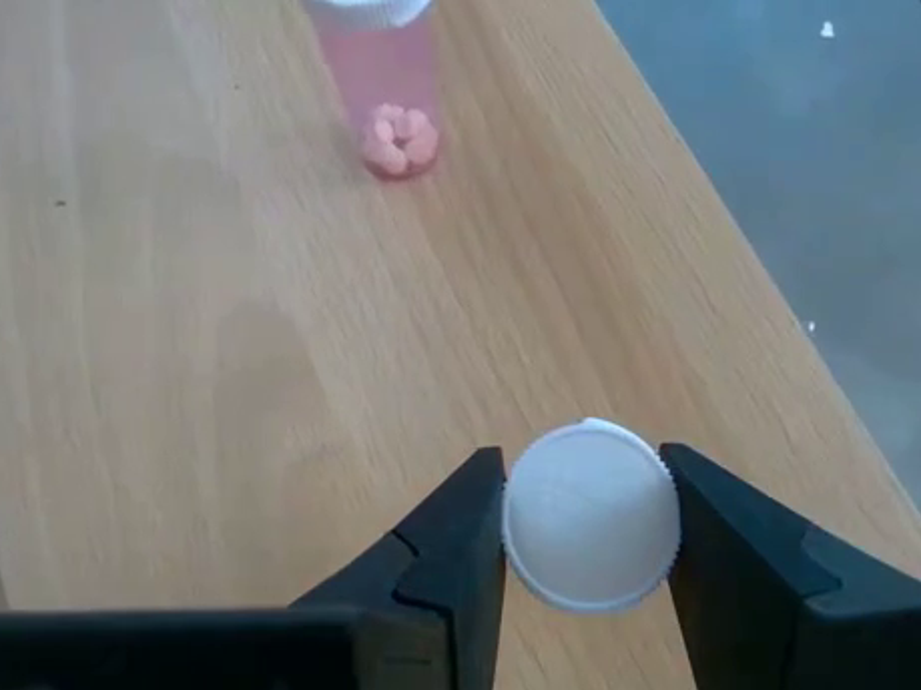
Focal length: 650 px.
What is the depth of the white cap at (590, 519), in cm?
9.1
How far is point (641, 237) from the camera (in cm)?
17.5
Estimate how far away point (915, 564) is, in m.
0.15
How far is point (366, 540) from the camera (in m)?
0.15
